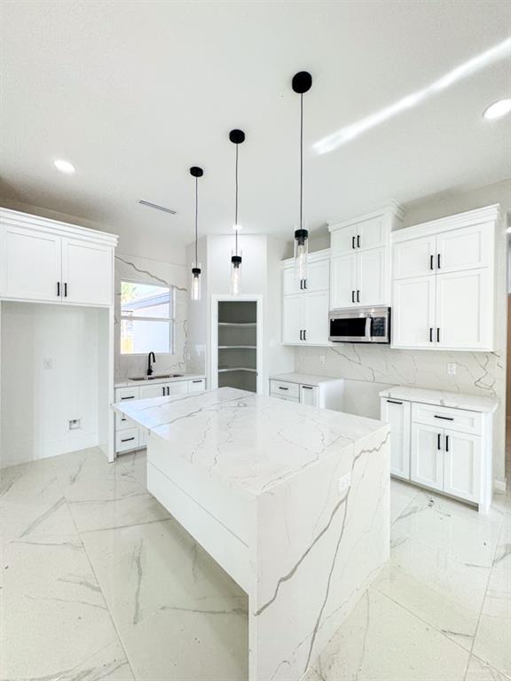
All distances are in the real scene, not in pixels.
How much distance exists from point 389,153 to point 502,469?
9.96 feet

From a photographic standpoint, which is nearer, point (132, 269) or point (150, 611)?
point (150, 611)

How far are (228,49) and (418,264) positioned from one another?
2435 mm

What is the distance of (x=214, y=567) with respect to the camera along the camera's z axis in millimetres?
1816

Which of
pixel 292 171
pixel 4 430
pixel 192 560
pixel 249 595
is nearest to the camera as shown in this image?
pixel 249 595

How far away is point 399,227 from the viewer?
3.28 metres

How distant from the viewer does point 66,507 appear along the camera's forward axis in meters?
2.42

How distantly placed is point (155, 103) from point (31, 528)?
3107 millimetres

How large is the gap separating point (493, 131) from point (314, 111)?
4.34 ft

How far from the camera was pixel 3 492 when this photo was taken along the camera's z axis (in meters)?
2.63

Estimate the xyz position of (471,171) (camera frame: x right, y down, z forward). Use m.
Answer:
(1.91, -1.49, 2.54)

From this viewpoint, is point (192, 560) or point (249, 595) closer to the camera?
point (249, 595)

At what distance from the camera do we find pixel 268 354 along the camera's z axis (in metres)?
4.24

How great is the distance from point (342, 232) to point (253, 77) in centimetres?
216

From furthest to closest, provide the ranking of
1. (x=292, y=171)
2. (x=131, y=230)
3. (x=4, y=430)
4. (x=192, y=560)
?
(x=131, y=230)
(x=4, y=430)
(x=292, y=171)
(x=192, y=560)

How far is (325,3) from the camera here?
1.27 metres

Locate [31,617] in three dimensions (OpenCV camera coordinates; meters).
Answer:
(-1.15, 1.42, 1.47)

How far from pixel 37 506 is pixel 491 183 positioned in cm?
499

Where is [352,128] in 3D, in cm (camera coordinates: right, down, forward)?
(68, -149, 202)

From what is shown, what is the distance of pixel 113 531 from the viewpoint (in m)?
2.13

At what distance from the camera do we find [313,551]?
1261 millimetres

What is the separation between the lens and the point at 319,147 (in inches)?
87.7

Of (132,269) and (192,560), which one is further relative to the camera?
(132,269)
